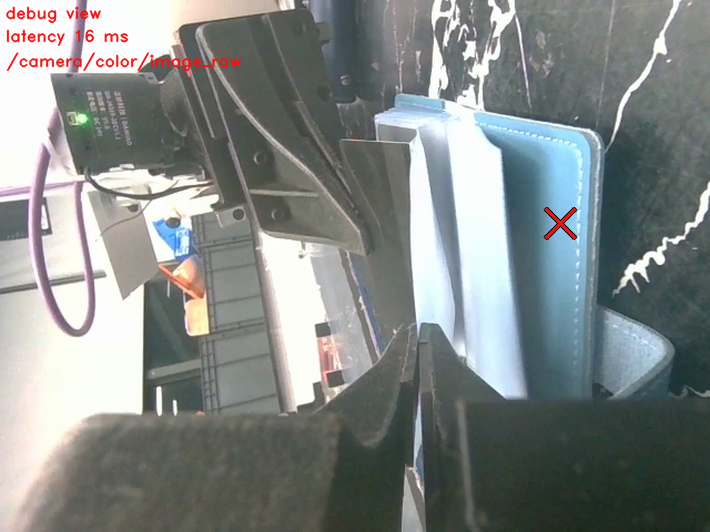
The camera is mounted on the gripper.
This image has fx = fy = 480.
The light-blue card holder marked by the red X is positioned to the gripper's right.
